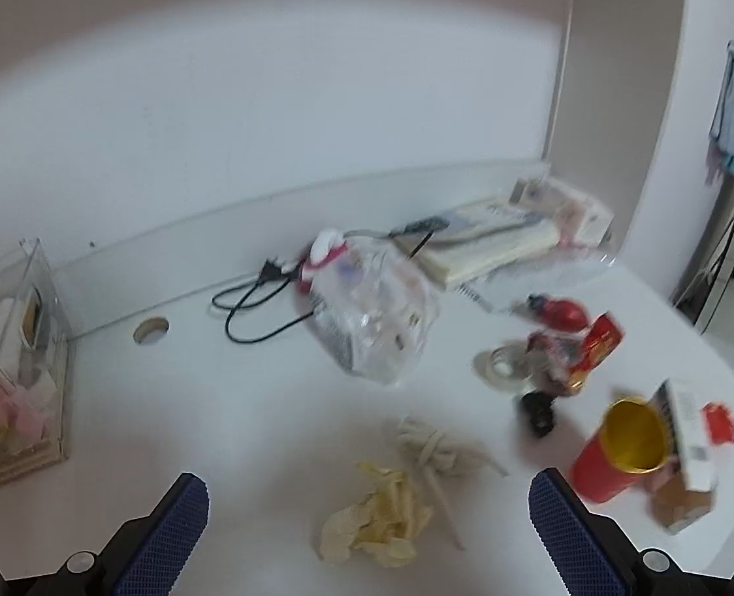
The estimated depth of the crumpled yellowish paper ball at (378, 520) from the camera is 25 cm.
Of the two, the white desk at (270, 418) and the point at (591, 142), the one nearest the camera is the white desk at (270, 418).
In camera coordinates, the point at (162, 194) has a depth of 42 cm.
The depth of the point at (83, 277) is 40 cm.
